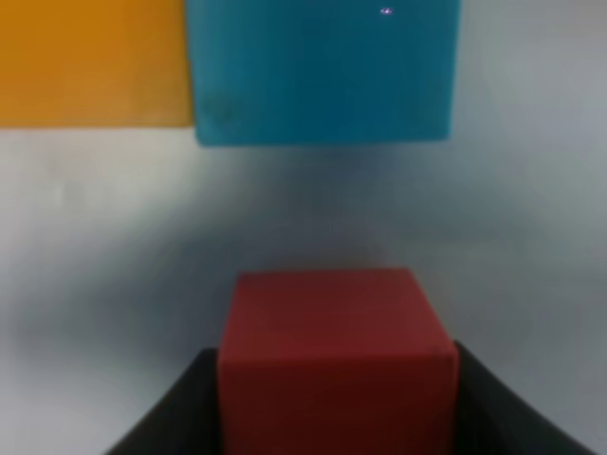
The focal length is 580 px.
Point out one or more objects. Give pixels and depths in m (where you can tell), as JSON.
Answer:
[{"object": "orange cube", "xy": [95, 62]}, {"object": "blue cube", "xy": [322, 70]}, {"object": "red cube", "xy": [333, 359], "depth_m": 0.111}]

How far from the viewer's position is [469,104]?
141 millimetres

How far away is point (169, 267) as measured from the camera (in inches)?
5.74

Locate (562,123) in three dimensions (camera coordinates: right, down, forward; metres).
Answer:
(0.064, -0.026, 0.145)

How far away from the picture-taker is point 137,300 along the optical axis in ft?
0.483

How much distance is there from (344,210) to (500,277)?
0.148ft

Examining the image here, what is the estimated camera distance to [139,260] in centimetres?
14.4

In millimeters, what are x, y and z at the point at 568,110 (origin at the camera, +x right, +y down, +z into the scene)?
(65, -29, 144)

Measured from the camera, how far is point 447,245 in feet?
0.490

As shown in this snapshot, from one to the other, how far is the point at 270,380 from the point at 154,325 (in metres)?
0.051

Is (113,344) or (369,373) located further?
(113,344)

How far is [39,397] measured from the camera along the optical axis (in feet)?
0.498

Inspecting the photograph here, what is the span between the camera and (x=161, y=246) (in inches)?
5.66

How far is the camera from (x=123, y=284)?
0.477ft

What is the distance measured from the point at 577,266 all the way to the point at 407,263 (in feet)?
0.147

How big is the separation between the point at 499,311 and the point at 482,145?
4.5 centimetres
